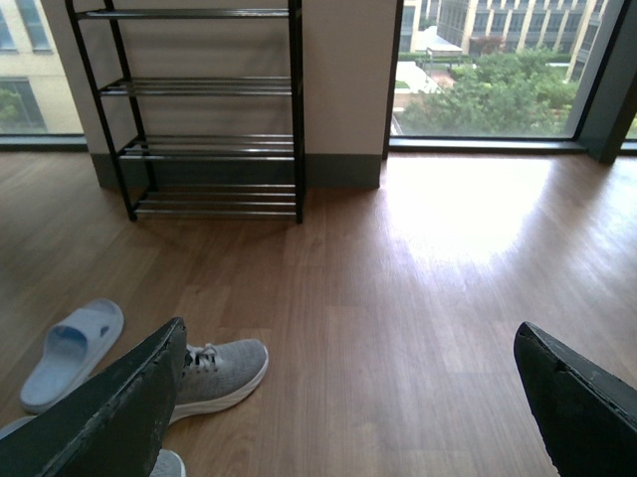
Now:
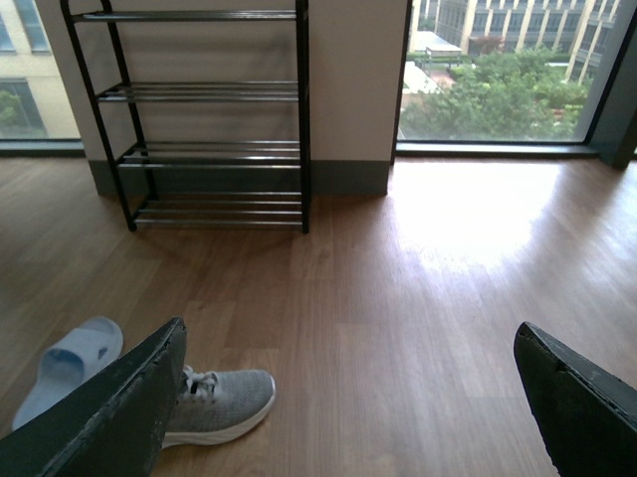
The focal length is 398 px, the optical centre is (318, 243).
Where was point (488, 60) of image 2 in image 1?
[488, 60]
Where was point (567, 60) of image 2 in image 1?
[568, 60]
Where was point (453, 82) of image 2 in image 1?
[454, 82]
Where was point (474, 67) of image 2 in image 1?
[475, 67]
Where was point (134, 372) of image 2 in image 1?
on the gripper
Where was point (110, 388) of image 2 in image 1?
on the gripper
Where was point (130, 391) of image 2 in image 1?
on the gripper
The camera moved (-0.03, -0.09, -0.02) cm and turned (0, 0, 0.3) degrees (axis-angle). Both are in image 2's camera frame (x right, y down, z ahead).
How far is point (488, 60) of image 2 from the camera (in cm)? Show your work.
In image 1: (488, 60)
Lens distortion: small
Without the rotation = (488, 60) rotated by (0, 0, -0.3) degrees = (487, 59)
Disparity in x = 487 - 488 = -1 px, too small to triangulate
Estimated depth ~ 144.1 cm
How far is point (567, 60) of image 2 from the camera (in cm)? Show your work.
In image 1: (568, 60)
Lens distortion: small
Without the rotation = (568, 60) rotated by (0, 0, -0.3) degrees = (567, 59)
Disparity in y = 59 - 60 = -1 px, too small to triangulate
Estimated depth ~ 142.9 cm
